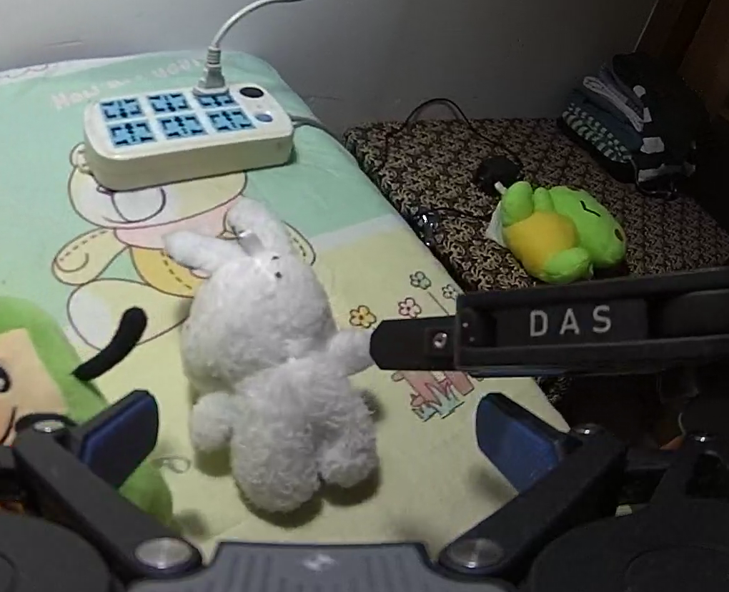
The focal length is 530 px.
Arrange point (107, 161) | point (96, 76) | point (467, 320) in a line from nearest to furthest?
point (467, 320)
point (107, 161)
point (96, 76)

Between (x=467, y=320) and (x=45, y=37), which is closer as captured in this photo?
(x=467, y=320)

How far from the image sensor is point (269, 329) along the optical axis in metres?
0.237

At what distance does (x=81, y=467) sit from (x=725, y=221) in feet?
4.420

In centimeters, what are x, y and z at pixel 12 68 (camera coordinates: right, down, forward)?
(-35.5, -22.9, 41.8)

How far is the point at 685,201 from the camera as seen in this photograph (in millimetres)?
996

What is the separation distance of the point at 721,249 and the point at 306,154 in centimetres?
90.9

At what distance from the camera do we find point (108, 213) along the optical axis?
341 millimetres

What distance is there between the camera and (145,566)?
0.187 ft

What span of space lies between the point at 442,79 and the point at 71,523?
82.9 centimetres

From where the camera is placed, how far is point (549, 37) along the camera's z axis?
84.9cm

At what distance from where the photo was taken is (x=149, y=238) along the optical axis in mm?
337

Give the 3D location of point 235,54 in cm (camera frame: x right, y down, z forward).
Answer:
(-14.5, -27.5, 55.1)

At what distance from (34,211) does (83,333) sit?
119 millimetres

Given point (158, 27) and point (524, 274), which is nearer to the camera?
point (158, 27)

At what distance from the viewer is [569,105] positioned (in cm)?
97.7

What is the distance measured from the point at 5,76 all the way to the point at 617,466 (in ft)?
1.816

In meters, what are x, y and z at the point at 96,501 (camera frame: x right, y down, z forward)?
(-0.040, 0.032, 0.069)

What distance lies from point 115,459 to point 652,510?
0.366 feet

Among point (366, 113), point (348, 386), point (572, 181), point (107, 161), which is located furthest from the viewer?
point (572, 181)

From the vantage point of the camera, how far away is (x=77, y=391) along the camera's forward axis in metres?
0.186

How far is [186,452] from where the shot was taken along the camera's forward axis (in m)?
0.247

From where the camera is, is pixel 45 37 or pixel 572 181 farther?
pixel 572 181
